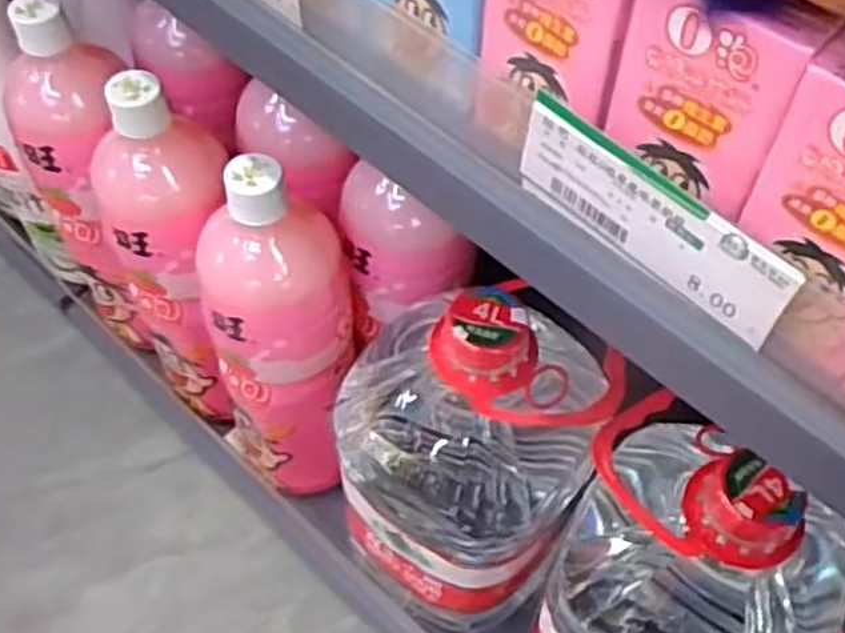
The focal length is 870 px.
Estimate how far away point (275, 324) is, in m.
0.522
